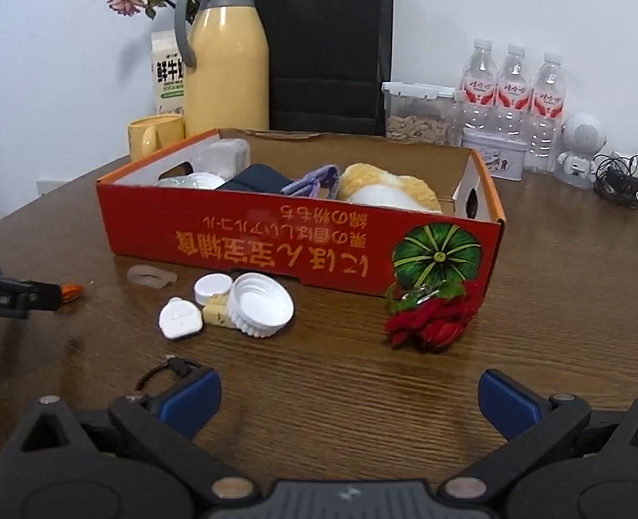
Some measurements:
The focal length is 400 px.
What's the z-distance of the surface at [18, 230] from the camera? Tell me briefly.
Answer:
0.407 m from the camera.
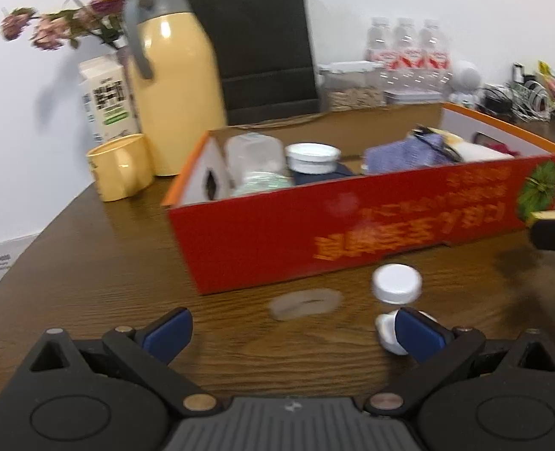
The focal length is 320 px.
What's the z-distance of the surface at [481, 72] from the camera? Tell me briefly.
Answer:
0.616 m from the camera.
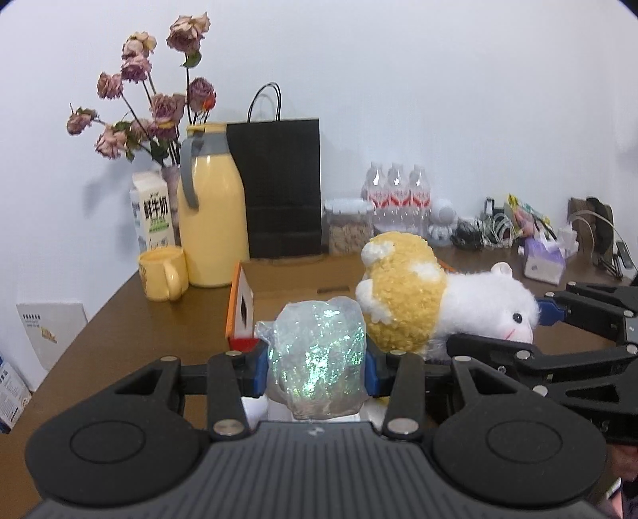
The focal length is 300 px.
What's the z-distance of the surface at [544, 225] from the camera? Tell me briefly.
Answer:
0.810 m from the camera.
